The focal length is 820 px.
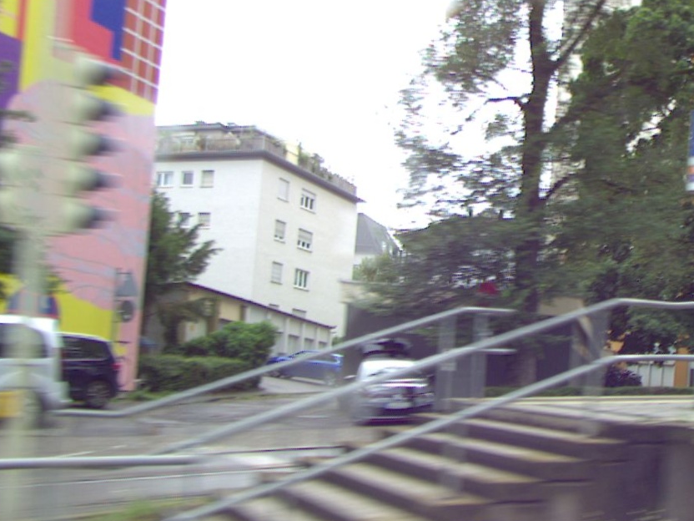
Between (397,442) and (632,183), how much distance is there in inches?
510

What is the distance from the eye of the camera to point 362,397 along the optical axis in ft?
55.9

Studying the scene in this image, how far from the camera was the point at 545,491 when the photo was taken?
554 cm

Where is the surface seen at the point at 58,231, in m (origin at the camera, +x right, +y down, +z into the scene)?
(-7.16, -0.62, 22.32)

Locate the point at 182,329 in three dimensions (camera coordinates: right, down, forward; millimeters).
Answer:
(-5876, 2459, 31083)

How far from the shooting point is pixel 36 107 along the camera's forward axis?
683 cm

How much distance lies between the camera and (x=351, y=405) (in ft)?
56.1

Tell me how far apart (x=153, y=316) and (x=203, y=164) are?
24.6 metres

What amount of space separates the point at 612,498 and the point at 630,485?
0.63ft

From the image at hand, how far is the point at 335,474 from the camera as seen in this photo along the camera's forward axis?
253 inches

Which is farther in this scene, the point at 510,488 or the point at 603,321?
the point at 603,321

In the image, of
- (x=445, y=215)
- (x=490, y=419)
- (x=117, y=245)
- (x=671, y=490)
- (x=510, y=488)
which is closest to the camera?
(x=510, y=488)

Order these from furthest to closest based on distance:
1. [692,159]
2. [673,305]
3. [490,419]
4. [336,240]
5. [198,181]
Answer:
[336,240], [198,181], [673,305], [692,159], [490,419]

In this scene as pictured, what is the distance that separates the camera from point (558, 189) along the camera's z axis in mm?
17998

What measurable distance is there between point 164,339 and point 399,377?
16749mm

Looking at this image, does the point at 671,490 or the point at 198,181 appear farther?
the point at 198,181

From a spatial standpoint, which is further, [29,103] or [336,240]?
[336,240]

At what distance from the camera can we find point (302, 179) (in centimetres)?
5831

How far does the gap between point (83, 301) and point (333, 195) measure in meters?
39.6

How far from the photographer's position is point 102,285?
23.5 m

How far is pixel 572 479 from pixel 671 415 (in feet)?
3.07

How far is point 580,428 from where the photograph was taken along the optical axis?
226 inches

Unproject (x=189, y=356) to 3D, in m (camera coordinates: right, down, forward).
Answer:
(-4.81, 2.90, 26.51)
